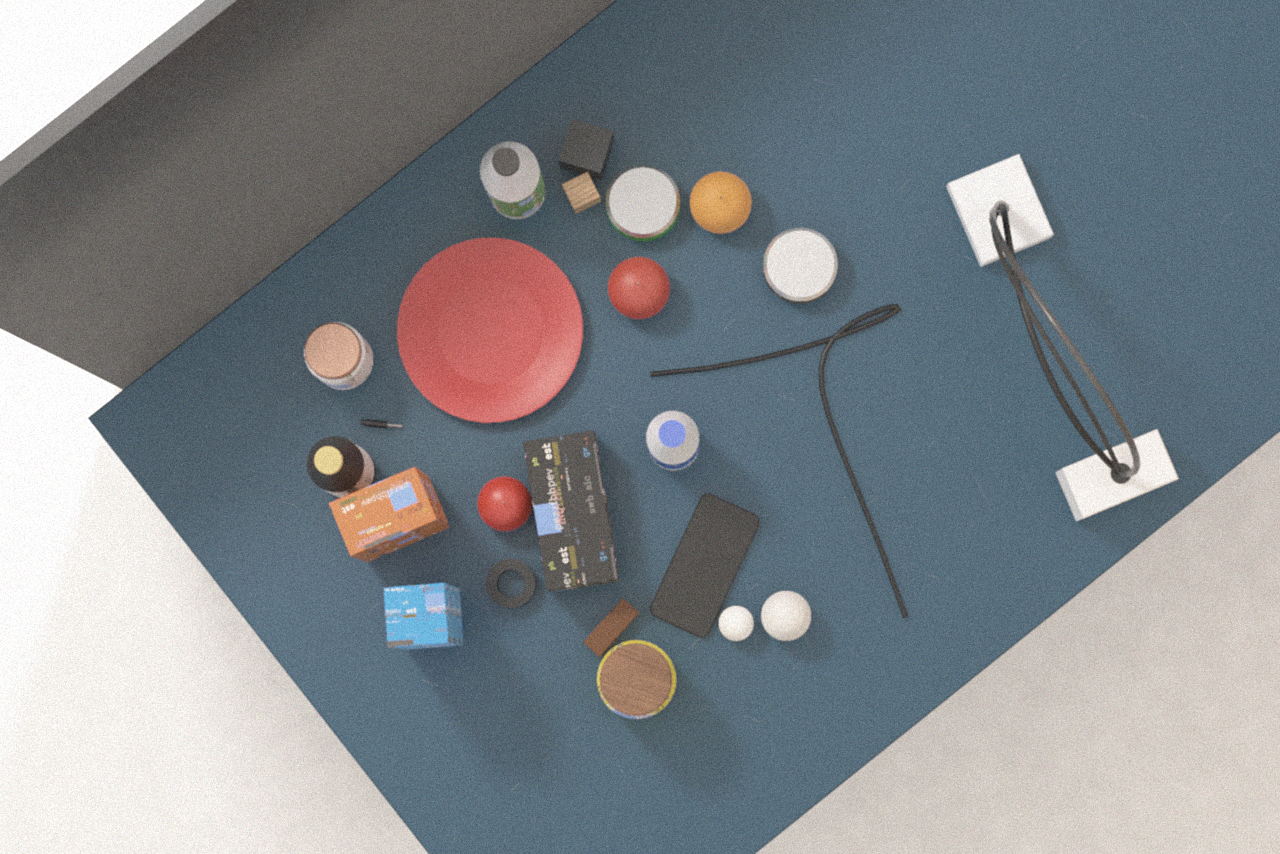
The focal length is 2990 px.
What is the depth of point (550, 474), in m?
3.374
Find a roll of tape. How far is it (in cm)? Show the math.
Position in the image: (496, 575)
Edge pixels: (493, 566), (528, 600)
Apparent span = √((528 − 493)² + (600 − 566)²) = 49 px
Real span ≈ 5.6 cm
Depth = focal length × real span / apparent span = 2990 × 5.6 / 49 = 341.7 cm
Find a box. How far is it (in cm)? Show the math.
Position in the image: (423, 616)
Edge pixels: (421, 585), (425, 647)
Apparent span = √((425 − 421)² + (647 − 585)²) = 62 px
Real span ≈ 6.7 cm
Depth = focal length × real span / apparent span = 2990 × 6.7 / 62 = 323.1 cm
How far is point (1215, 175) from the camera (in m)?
3.458
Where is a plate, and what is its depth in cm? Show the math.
Position in the image: (489, 330)
Edge pixels: (397, 330), (582, 330)
Apparent span = 582 − 397 = 185 px
Real span ≈ 21.3 cm
Depth = focal length × real span / apparent span = 2990 × 21.3 / 185 = 344.3 cm
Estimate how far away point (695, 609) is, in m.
3.421
